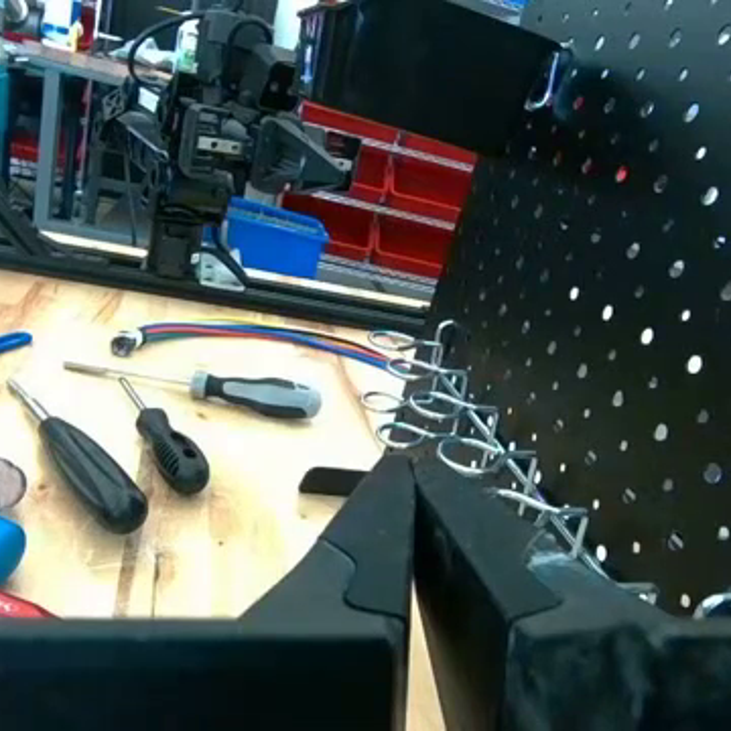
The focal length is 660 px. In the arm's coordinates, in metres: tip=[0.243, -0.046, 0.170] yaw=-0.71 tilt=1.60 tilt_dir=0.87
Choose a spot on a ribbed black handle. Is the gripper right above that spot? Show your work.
Ribbed black handle: pixel (175, 453)
Going straight down, the gripper lands: below the picture
Error right in the picture ~ -0.082 m
Error up in the picture ~ 0.255 m
Picture right, in the arm's axes = (cos(yaw), sin(yaw)) = (cos(-0.71), sin(-0.71)) = (0.758, -0.652)
Picture up, in the arm's axes = (-sin(yaw), cos(yaw)) = (0.652, 0.758)
Move = error right * picture right + error up * picture up = -0.082 * (0.758, -0.652) + 0.255 * (0.652, 0.758) = (0.104, 0.247) m
New position = tip + move = (0.243, -0.046) + (0.104, 0.247) = (0.347, 0.201) m
Length of the move = sqrt(0.104**2 + 0.247**2) = 0.268 m
Lined up (within 0.02 m)? 0.268 >= 0.02, so no
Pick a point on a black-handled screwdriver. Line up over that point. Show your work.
Black-handled screwdriver: pixel (100, 480)
Going straight down, the gripper lands: below the picture
Error right in the picture ~ -0.111 m
Error up in the picture ~ 0.209 m
Picture right, in the arm's axes = (cos(yaw), sin(yaw)) = (cos(-0.71), sin(-0.71)) = (0.758, -0.652)
Picture up, in the arm's axes = (-sin(yaw), cos(yaw)) = (0.652, 0.758)
Move = error right * picture right + error up * picture up = -0.111 * (0.758, -0.652) + 0.209 * (0.652, 0.758) = (0.052, 0.231) m
New position = tip + move = (0.243, -0.046) + (0.052, 0.231) = (0.295, 0.185) m
Length of the move = sqrt(0.052**2 + 0.231**2) = 0.237 m
Lined up before moving (within 0.02 m)? 0.237 >= 0.02, so no
